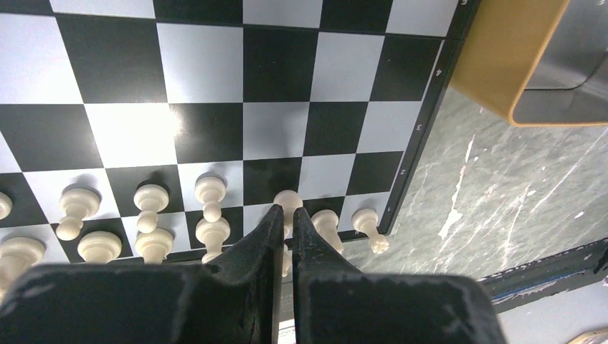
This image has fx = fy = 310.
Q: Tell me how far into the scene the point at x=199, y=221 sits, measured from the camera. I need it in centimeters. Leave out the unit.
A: 17.4
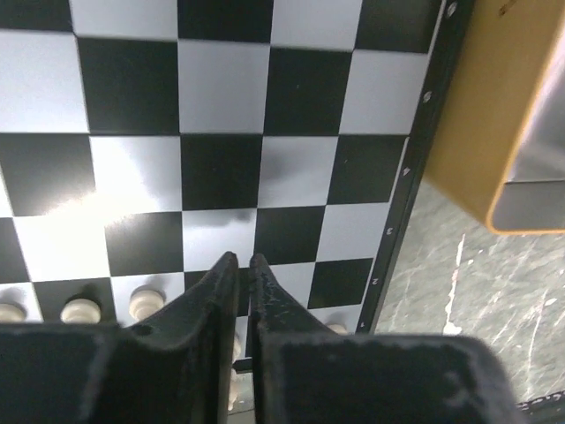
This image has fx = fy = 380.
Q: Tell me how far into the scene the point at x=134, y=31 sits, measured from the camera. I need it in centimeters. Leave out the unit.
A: 11.8
